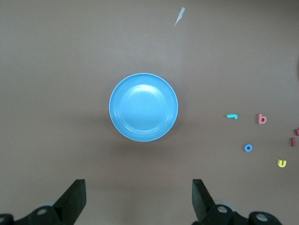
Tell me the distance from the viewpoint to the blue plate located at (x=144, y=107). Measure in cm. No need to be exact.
54 centimetres
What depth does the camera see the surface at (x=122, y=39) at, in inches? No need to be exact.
20 inches
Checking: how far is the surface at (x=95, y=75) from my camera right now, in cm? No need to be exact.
52 centimetres
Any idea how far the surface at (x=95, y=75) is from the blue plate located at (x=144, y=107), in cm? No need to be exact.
17 centimetres
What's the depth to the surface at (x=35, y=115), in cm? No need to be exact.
53 centimetres
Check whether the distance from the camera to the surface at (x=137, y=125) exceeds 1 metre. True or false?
False
